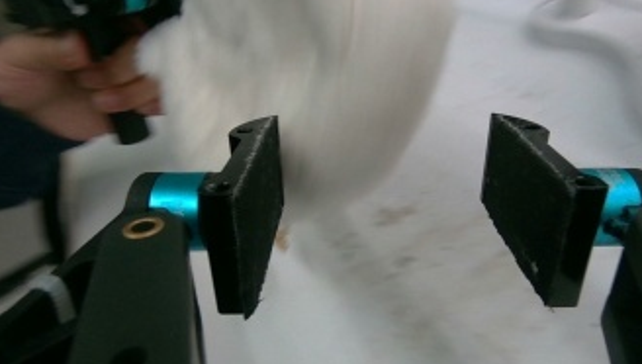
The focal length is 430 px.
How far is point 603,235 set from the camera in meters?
0.080

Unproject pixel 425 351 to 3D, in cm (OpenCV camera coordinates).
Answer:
(4.2, 6.8, 17.0)

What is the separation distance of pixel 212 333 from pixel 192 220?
14.9cm

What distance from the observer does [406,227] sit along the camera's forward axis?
0.714 feet

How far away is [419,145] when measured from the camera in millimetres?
259

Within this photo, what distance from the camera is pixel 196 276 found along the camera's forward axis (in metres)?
0.246

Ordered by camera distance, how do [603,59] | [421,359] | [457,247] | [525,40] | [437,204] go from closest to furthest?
[421,359] → [457,247] → [437,204] → [603,59] → [525,40]

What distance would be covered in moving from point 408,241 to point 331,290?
1.75 inches

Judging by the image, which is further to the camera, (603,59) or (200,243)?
(603,59)

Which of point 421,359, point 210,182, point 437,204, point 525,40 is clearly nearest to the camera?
point 210,182

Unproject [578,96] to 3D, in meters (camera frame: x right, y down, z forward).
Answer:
(0.153, -0.050, 0.240)

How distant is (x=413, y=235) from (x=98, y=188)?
269 mm

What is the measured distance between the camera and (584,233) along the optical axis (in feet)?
0.247

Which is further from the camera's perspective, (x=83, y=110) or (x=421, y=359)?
(x=83, y=110)

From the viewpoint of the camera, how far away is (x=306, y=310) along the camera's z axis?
20.4 cm

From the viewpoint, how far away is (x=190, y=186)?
3.50 inches

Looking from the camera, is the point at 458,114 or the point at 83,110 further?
the point at 83,110

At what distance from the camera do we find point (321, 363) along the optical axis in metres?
0.183

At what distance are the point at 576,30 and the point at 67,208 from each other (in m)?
0.398

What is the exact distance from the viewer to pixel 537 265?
0.087 meters

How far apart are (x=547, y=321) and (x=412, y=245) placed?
0.068m

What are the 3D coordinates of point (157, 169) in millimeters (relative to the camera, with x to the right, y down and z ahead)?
(-129, -10, 346)

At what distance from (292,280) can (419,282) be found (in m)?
0.065
